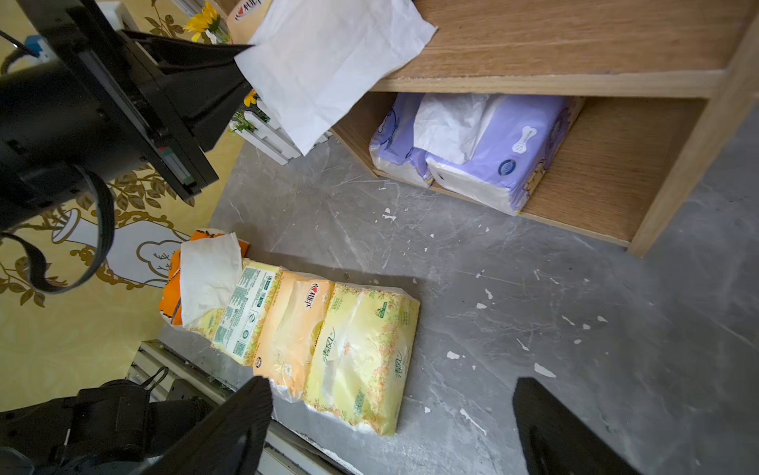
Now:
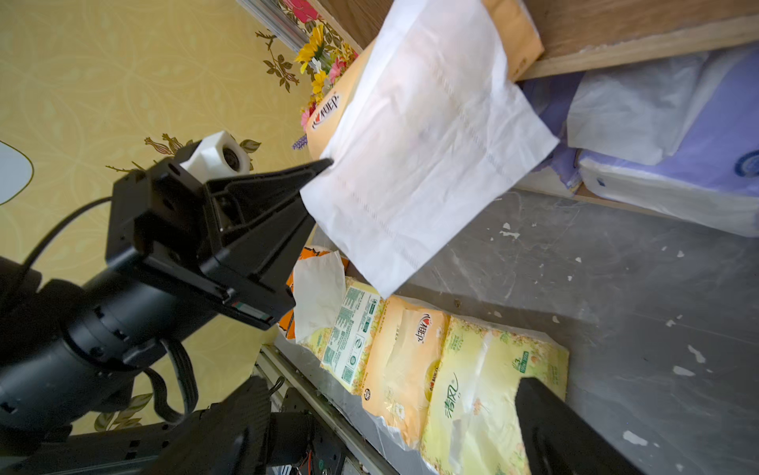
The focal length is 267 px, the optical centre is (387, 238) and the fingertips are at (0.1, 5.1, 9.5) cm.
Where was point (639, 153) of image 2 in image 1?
[452, 155]
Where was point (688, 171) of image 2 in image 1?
[477, 170]
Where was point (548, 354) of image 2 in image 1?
[400, 302]
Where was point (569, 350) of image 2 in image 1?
[420, 301]
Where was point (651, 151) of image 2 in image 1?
[458, 154]
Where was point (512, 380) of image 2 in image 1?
[374, 324]
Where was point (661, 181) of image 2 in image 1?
[465, 176]
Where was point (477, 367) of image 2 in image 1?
[350, 319]
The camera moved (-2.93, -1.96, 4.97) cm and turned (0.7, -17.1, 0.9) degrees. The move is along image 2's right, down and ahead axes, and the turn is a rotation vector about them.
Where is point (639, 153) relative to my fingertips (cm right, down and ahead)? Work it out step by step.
In image 1: (452, 155)
Lens distortion: small
Without the rotation = (452, 155) rotated by (-0.7, 17.1, -0.9) degrees = (544, 146)
Parallax in x = 544 − 639 = -95 px
Pixels from centre = 544 − 387 = 157 px
Depth = (focal length × move right − pixels from centre × move ahead) ÷ parallax = (267 × (-2.93) − 157 × 4.97) ÷ (-95) = (-782.31 − 780.29) ÷ (-95) = -1562.6 ÷ (-95) = 16.4 cm
Right of the camera ≈ 15.5 cm
Down from the camera ≈ -4.9 cm
Offset = (right, down, depth) − fingertips = (15.5, -4.9, 16.4) − (0.1, 5.1, 9.5) = (15.4, -10.0, 6.9) cm
Would the fingertips close on that exact spot? no
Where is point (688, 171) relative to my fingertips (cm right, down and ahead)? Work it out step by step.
In image 1: (477, 170)
Lens distortion: small
Without the rotation = (477, 170) rotated by (-0.7, 17.1, -0.9) degrees = (577, 160)
Parallax in x = 577 − 688 = -111 px
Pixels from centre = 577 − 387 = 190 px
Depth = (focal length × move right − pixels from centre × move ahead) ÷ parallax = (267 × (-2.93) − 190 × 4.97) ÷ (-111) = (-782.31 − 944.3) ÷ (-111) = -1726.61 ÷ (-111) = 15.6 cm
Right of the camera ≈ 17.6 cm
Down from the camera ≈ -3.7 cm
Offset = (right, down, depth) − fingertips = (17.6, -3.7, 15.6) − (0.1, 5.1, 9.5) = (17.5, -8.8, 6.1) cm
Would the fingertips close on that exact spot? no
